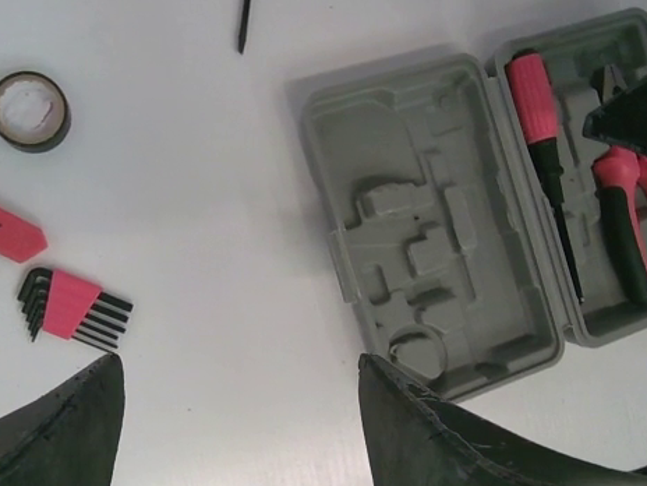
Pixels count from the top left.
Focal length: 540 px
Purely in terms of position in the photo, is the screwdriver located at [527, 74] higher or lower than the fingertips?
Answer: In the photo, the screwdriver located at [527, 74] appears higher than the fingertips.
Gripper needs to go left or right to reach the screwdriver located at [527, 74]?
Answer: Right for the screwdriver located at [527, 74].
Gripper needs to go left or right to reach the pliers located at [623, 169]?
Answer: Right for the pliers located at [623, 169].
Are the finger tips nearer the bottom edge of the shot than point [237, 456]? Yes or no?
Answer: No.
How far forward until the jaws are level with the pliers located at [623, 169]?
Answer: 20.7 cm in the pointing direction.
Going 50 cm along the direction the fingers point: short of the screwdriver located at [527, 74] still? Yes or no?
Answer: No.
